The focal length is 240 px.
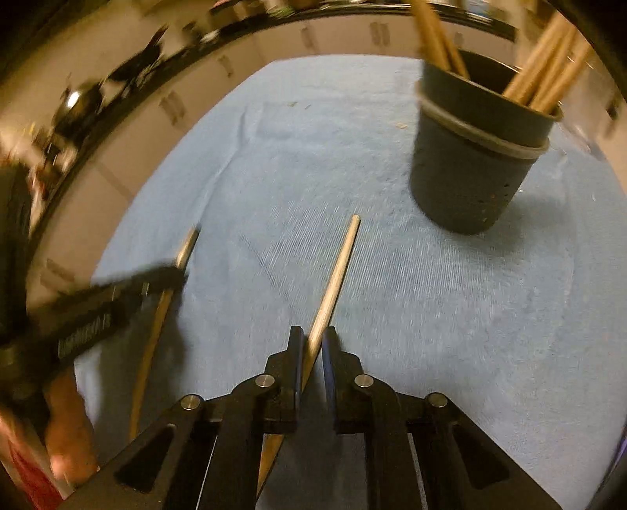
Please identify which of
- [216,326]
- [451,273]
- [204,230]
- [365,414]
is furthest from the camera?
[204,230]

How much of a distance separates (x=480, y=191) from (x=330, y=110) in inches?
7.73

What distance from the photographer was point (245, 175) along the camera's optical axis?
0.669ft

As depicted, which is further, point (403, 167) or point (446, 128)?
point (403, 167)

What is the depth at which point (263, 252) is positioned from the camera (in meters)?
0.164

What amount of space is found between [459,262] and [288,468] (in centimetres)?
16.0

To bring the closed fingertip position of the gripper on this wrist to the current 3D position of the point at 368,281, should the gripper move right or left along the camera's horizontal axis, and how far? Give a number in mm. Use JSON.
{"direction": "right", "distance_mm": 34}

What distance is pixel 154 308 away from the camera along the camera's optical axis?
0.169 m

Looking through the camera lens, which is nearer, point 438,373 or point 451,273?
point 438,373

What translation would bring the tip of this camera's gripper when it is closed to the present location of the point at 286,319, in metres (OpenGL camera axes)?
(-0.014, 0.008, -0.011)

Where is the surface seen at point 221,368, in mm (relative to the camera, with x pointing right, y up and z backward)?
(-55, -62, -136)

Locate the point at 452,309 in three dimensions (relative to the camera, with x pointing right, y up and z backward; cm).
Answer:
(8.3, -2.2, -11.9)

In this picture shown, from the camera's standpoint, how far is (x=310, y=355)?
0.409ft

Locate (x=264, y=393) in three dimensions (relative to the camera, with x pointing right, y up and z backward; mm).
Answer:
(-15, -41, -72)

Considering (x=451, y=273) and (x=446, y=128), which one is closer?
(x=446, y=128)

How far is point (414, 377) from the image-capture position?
111 millimetres

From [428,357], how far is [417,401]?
0.051m

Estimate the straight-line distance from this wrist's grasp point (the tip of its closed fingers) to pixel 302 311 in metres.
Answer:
0.018

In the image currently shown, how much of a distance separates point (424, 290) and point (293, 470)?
0.424 ft

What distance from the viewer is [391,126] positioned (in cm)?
19.3

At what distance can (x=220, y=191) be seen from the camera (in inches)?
8.01

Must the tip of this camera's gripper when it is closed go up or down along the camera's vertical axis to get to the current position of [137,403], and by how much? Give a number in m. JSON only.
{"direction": "down", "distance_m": 0.071}

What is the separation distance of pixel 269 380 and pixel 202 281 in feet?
0.372

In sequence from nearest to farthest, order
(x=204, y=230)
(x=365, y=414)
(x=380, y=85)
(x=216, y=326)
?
(x=365, y=414)
(x=216, y=326)
(x=204, y=230)
(x=380, y=85)

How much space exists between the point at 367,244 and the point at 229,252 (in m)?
0.098

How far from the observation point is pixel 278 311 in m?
0.144

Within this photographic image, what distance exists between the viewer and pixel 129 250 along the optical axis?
20.9cm
